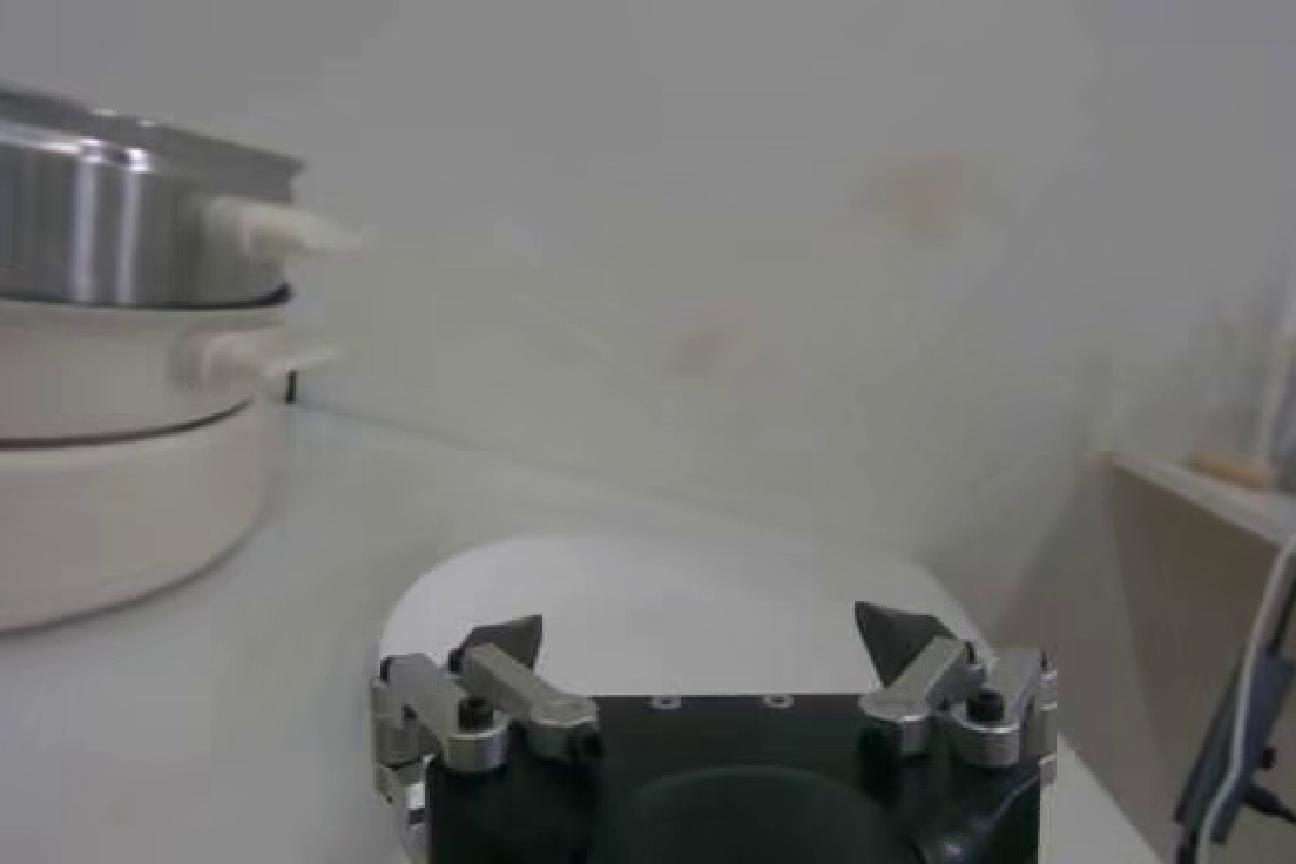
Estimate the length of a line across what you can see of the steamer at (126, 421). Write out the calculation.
Actual span ≈ 21.4 cm
Edge pixels: (126, 116), (126, 602)
Span in the image = 602 − 116 = 486 px
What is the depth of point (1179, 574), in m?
0.77
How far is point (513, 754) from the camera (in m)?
0.15
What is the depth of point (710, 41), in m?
0.64
